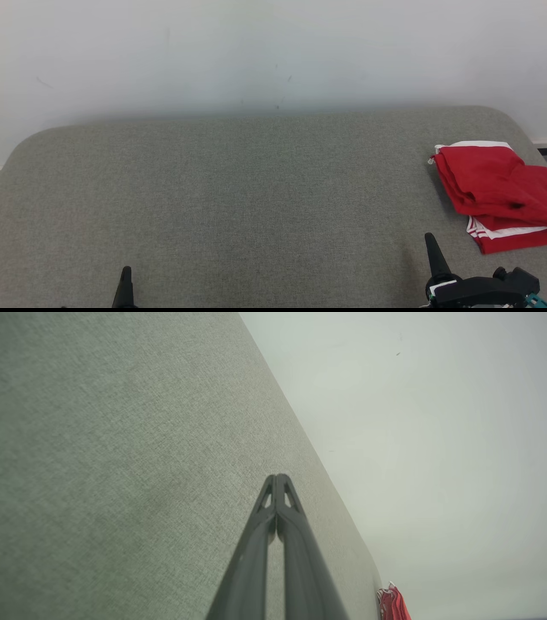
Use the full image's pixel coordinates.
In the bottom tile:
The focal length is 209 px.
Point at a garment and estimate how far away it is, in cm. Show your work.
Pixel: (393, 602)
Endpoints: (379, 608), (403, 599)
Span in the image = √((403 - 379)² + (608 - 599)²) = 26 px
True span ≈ 6.6 cm
Distance from the camera = focal length · true span / span in the image = 209 · 6.6 / 26 = 53.1 cm
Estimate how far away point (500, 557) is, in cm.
72.6
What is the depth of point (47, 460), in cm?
10.5
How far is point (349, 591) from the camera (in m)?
0.410
